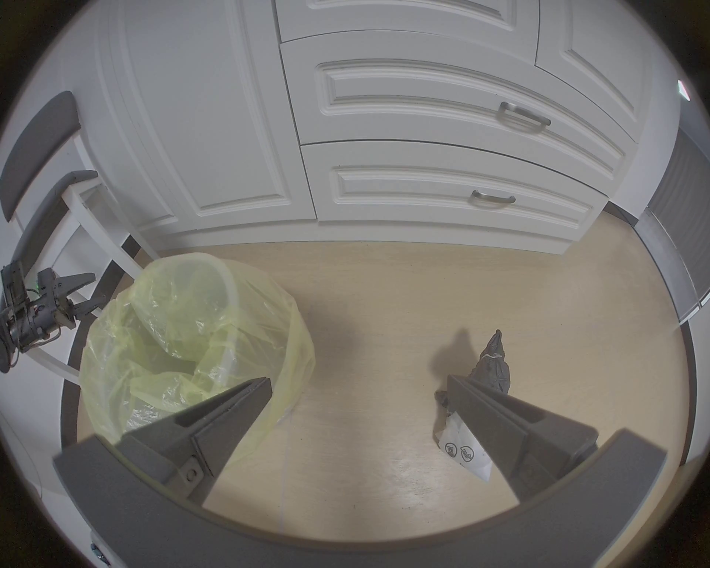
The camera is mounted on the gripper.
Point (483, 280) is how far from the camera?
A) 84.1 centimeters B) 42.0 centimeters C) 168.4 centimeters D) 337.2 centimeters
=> B) 42.0 centimeters
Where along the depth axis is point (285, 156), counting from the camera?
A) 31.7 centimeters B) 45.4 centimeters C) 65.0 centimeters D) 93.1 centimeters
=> A) 31.7 centimeters
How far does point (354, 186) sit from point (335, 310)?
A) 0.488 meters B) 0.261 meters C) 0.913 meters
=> B) 0.261 meters
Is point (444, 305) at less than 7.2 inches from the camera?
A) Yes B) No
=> B) No
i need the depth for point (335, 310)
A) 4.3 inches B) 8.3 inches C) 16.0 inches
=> C) 16.0 inches
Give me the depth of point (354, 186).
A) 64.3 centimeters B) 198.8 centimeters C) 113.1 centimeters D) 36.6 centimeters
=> D) 36.6 centimeters
